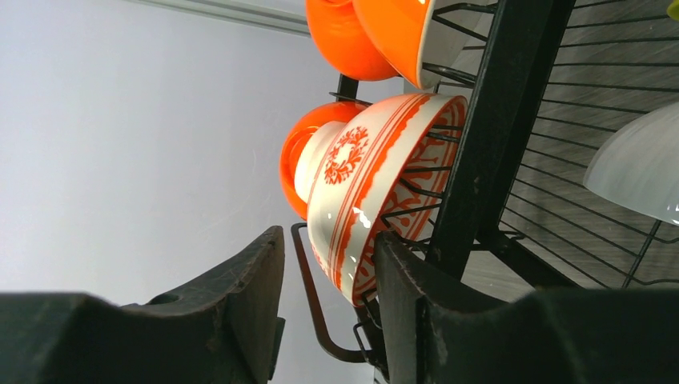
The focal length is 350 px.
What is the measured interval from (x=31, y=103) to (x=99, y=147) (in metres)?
0.13

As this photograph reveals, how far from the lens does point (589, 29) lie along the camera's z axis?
1.115 ft

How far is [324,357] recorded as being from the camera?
748 mm

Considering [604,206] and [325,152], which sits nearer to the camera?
[325,152]

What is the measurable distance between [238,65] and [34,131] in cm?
38.7

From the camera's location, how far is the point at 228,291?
8.0 centimetres

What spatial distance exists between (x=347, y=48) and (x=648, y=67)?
10.29 inches

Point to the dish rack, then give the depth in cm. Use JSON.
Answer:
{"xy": [506, 96], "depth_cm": 11.9}

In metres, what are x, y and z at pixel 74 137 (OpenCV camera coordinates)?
(-0.481, -0.109, 0.632)

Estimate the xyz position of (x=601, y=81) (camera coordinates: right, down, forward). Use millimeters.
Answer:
(253, -110, 325)

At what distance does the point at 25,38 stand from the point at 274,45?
0.45m

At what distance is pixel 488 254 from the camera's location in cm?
45.8

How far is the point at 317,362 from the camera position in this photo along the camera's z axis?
0.74 meters

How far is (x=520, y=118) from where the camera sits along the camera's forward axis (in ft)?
1.22

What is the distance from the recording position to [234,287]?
83mm

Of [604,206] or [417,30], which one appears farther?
[604,206]

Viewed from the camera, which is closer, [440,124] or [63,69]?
[440,124]

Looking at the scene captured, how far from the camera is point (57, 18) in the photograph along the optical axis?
634 mm
